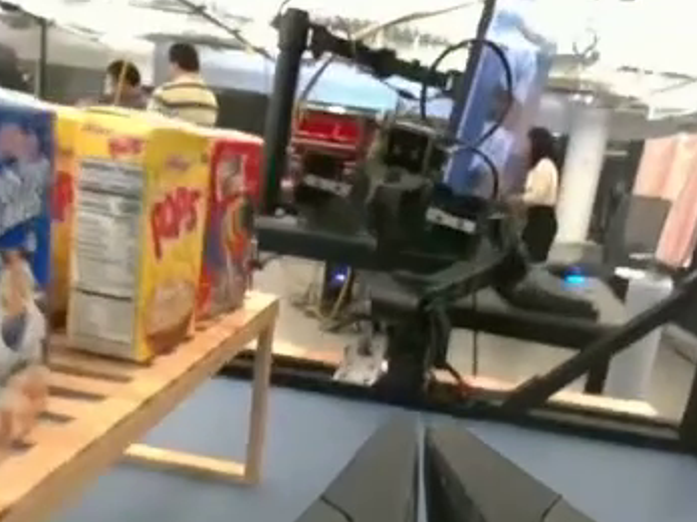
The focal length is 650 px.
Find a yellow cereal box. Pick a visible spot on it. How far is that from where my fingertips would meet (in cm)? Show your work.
Where the fingertips would meet: pixel (421, 443), depth ≈ 11.0 cm
Yellow cereal box: pixel (143, 151), depth ≈ 30.3 cm
Forward = object depth − fingertip depth = 30.3 − 11.0 = 19.3 cm
Right of the fingertips ≈ -11.2 cm
Down from the fingertips ≈ -10.2 cm
Total distance = √(forward² + right² + down²) = √(19.3² + (-11.2)² + (-10.2)²) = 24.5 cm
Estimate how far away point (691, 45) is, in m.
4.04
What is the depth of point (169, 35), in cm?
512.6
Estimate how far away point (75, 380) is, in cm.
30.6
